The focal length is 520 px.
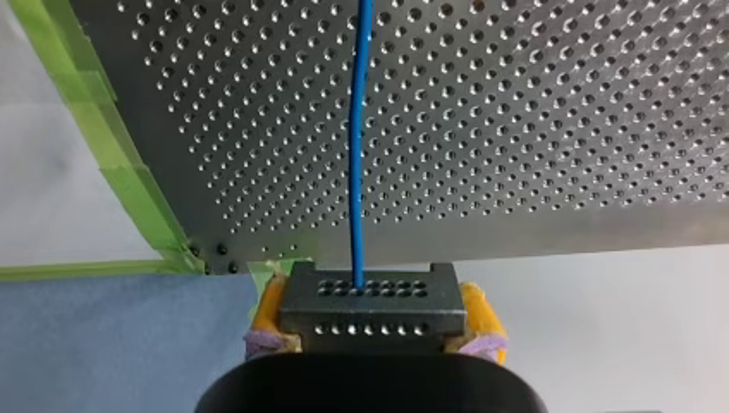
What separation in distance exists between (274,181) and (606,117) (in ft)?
0.891

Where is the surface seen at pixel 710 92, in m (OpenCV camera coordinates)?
(0.247, -0.092, 0.371)

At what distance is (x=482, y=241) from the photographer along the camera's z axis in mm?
498

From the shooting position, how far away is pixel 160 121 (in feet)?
1.344

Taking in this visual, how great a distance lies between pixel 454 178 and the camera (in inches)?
17.36

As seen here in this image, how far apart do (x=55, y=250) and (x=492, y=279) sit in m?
0.542

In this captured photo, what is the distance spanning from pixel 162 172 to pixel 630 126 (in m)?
0.383

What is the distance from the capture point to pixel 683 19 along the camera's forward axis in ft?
1.096

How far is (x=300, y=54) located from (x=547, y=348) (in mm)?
664

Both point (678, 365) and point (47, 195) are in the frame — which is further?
point (678, 365)

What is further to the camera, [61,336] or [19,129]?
[61,336]

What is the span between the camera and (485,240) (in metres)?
0.496

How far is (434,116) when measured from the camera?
0.396 metres

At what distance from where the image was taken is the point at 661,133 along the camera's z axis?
40.4 cm

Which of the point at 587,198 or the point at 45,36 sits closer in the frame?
the point at 45,36

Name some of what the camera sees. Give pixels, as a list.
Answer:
- dark grey connector block (370,298)

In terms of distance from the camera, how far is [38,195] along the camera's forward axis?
1.583ft

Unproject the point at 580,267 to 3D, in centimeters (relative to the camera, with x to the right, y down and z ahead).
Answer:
(28.8, 6.3, 70.1)
